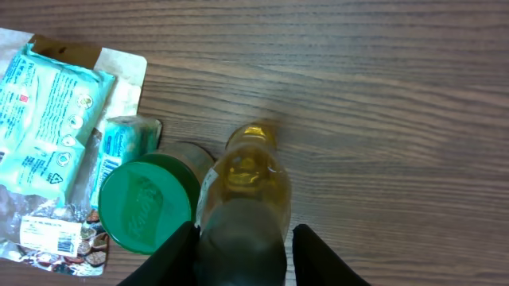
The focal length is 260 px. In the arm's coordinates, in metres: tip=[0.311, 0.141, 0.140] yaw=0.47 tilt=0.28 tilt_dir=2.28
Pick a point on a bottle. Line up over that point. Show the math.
Bottle: at (242, 214)
Going straight down, the gripper lands at: (251, 236)
Offset right in the image ≈ -0.002 m
Offset up in the image ≈ 0.013 m
Image right, in the arm's axes = (cos(yaw), sin(yaw)) = (cos(0.47), sin(0.47)) = (0.892, 0.453)
Image up, in the arm's axes = (-sin(yaw), cos(yaw)) = (-0.453, 0.892)
Move = offset right * image right + offset up * image up = -0.002 * (0.892, 0.453) + 0.013 * (-0.453, 0.892) = (-0.008, 0.011) m
New position = tip + move = (0.311, 0.141) + (-0.008, 0.011) = (0.303, 0.152) m
Distance to move = sqrt((-0.008)^2 + 0.011^2) = 0.014 m
Already lined up (within 0.02 m)? 0.014 < 0.02, so yes
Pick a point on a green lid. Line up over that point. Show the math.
Green lid: at (149, 194)
Going straight down, the gripper lands at: (251, 236)
Offset right in the image ≈ -0.073 m
Offset up in the image ≈ -0.010 m, ignoring height (the point only appears above the landing spot because of the viewpoint)
Image right, in the arm's axes = (cos(yaw), sin(yaw)) = (cos(0.47), sin(0.47)) = (0.892, 0.453)
Image up, in the arm's axes = (-sin(yaw), cos(yaw)) = (-0.453, 0.892)
Move = offset right * image right + offset up * image up = -0.073 * (0.892, 0.453) + (-0.010) * (-0.453, 0.892) = (-0.061, -0.042) m
New position = tip + move = (0.311, 0.141) + (-0.061, -0.042) = (0.250, 0.099) m
Distance to move = sqrt((-0.061)^2 + (-0.042)^2) = 0.074 m
Already lined up (within 0.02 m)? 0.074 >= 0.02, so no
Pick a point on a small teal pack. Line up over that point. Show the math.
Small teal pack: at (131, 135)
Going straight down, the gripper lands at: (251, 236)
Offset right in the image ≈ -0.102 m
Offset up in the image ≈ 0.023 m
Image right, in the arm's axes = (cos(yaw), sin(yaw)) = (cos(0.47), sin(0.47)) = (0.892, 0.453)
Image up, in the arm's axes = (-sin(yaw), cos(yaw)) = (-0.453, 0.892)
Move = offset right * image right + offset up * image up = -0.102 * (0.892, 0.453) + 0.023 * (-0.453, 0.892) = (-0.101, -0.026) m
New position = tip + move = (0.311, 0.141) + (-0.101, -0.026) = (0.210, 0.115) m
Distance to move = sqrt((-0.101)^2 + (-0.026)^2) = 0.104 m
Already lined up (within 0.02 m)? 0.104 >= 0.02, so no
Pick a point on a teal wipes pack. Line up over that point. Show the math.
Teal wipes pack: at (53, 91)
Going straight down, the gripper lands at: (251, 236)
Offset right in the image ≈ -0.174 m
Offset up in the image ≈ 0.057 m
Image right, in the arm's axes = (cos(yaw), sin(yaw)) = (cos(0.47), sin(0.47)) = (0.892, 0.453)
Image up, in the arm's axes = (-sin(yaw), cos(yaw)) = (-0.453, 0.892)
Move = offset right * image right + offset up * image up = -0.174 * (0.892, 0.453) + 0.057 * (-0.453, 0.892) = (-0.181, -0.028) m
New position = tip + move = (0.311, 0.141) + (-0.181, -0.028) = (0.130, 0.113) m
Distance to move = sqrt((-0.181)^2 + (-0.028)^2) = 0.183 m
Already lined up (within 0.02 m)? 0.183 >= 0.02, so no
